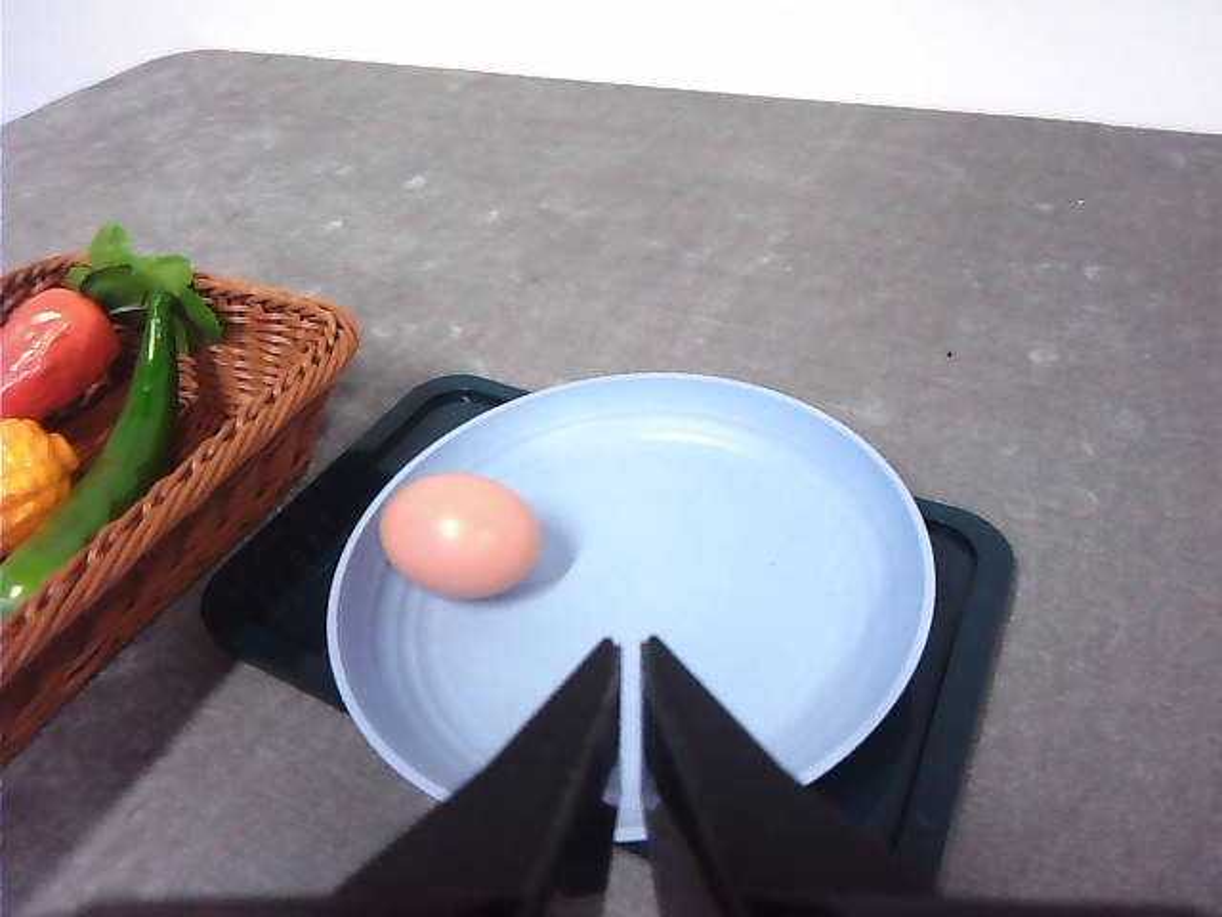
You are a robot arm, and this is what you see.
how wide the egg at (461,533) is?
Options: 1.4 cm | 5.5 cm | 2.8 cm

5.5 cm

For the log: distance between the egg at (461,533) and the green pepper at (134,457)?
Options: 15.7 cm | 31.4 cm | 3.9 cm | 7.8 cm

15.7 cm

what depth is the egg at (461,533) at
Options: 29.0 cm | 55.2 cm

29.0 cm

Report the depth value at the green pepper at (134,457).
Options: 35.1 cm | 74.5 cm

35.1 cm

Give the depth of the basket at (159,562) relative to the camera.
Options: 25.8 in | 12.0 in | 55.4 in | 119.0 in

12.0 in

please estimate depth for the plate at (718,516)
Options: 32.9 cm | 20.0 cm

32.9 cm

